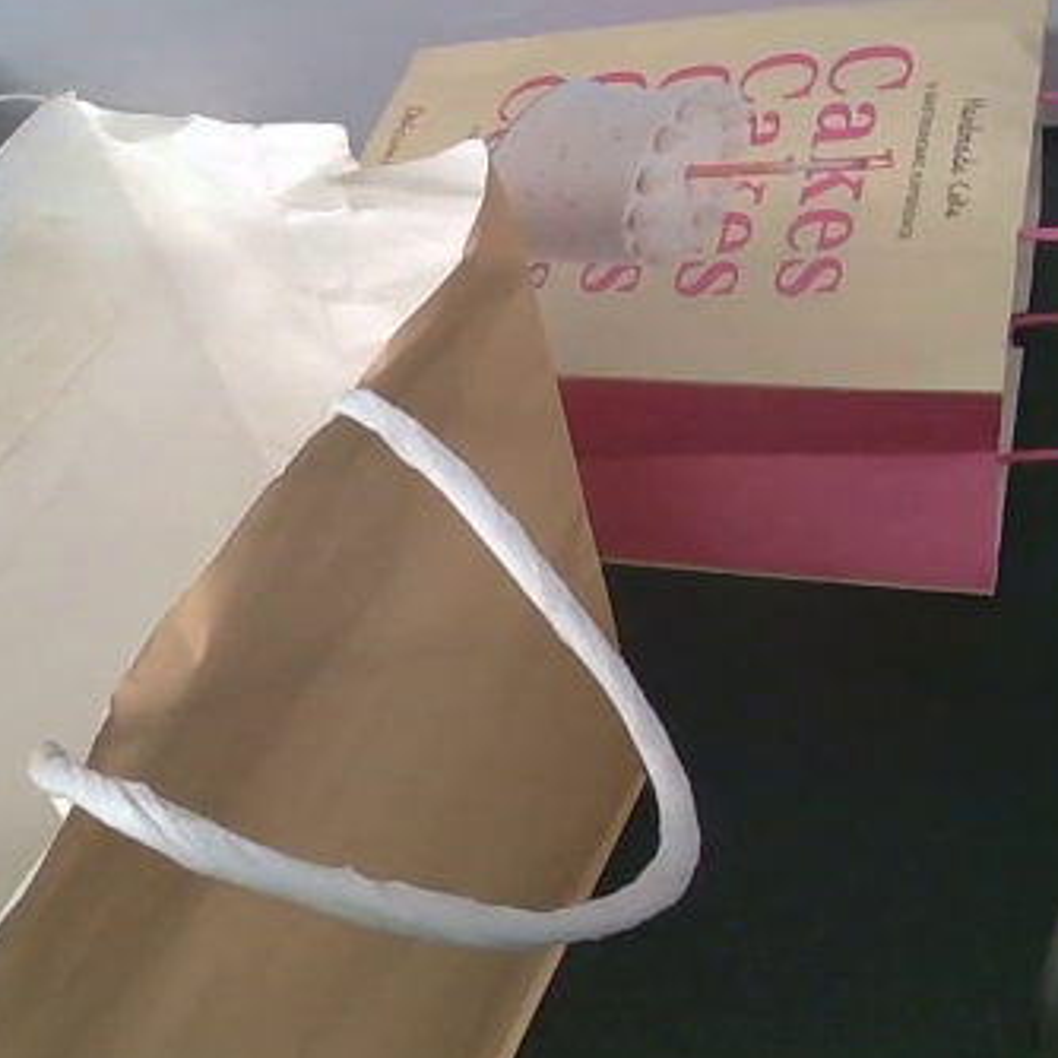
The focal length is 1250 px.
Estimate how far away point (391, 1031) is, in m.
0.30
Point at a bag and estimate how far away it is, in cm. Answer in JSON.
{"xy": [777, 207], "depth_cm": 43.7}
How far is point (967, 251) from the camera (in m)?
0.40
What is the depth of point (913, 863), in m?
0.39
